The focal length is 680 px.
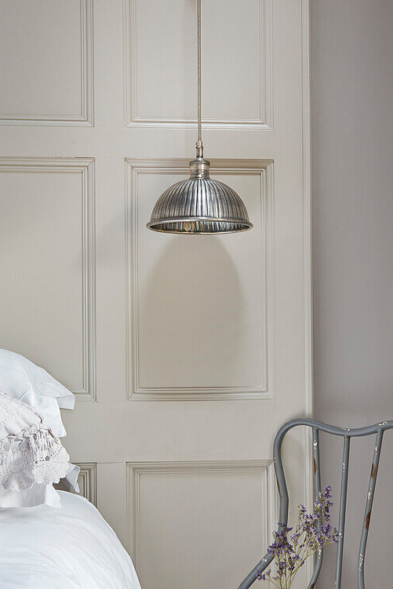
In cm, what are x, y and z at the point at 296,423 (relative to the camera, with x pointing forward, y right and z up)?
(173, 26, -33)

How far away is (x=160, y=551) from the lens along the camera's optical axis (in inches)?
69.5

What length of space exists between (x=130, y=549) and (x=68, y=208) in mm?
901

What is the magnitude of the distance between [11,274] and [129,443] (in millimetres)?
536

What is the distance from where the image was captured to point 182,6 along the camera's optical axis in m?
1.84

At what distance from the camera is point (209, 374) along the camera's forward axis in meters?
1.79

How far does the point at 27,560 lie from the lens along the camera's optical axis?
1.06 metres

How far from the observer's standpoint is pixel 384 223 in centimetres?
194

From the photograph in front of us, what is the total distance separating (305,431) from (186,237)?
0.60 meters

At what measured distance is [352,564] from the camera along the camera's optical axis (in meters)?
1.87

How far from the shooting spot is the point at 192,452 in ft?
5.82

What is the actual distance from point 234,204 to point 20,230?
0.58 metres

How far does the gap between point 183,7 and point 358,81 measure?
21.1 inches

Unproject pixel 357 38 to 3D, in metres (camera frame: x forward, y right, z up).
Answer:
(1.96, 0.46, 0.73)

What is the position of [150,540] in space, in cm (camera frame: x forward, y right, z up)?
(177, -12, -64)

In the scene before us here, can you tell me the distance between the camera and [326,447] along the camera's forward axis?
1.90m

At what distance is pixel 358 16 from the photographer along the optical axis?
77.0 inches

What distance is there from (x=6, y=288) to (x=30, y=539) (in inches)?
30.9
